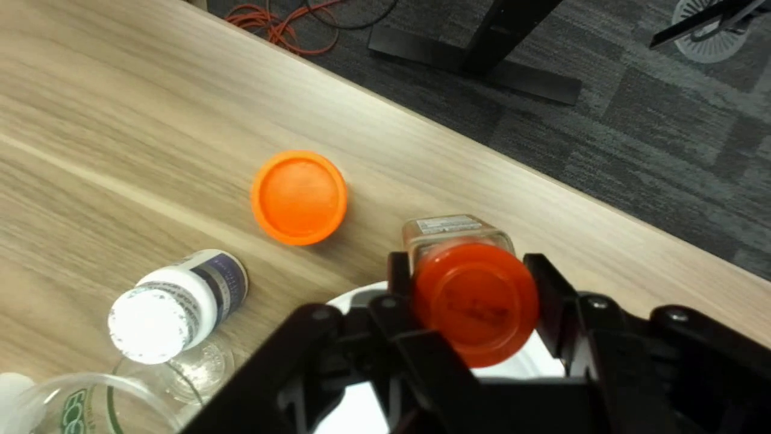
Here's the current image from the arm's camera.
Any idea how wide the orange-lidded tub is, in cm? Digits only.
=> 5.2
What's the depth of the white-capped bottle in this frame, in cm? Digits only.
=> 21.8
